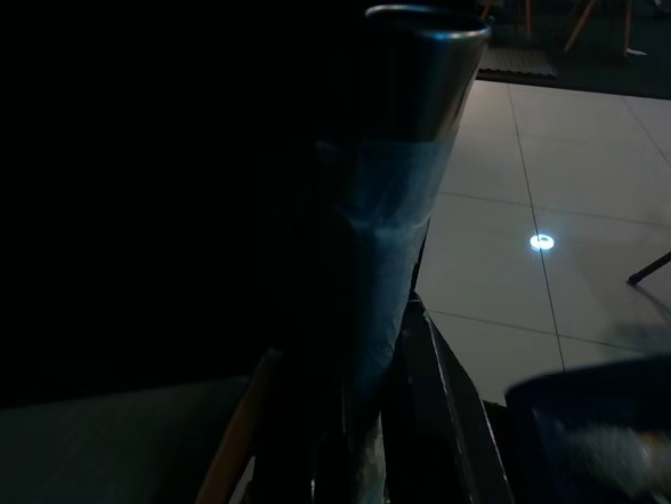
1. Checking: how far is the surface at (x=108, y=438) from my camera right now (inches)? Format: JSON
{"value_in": 32.8}
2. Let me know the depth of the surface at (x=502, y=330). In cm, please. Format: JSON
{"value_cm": 103.7}
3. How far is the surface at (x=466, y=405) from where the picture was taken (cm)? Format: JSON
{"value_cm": 7.0}
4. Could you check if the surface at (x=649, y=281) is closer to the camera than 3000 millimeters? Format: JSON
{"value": true}
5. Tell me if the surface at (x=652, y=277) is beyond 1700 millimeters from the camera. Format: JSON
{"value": false}
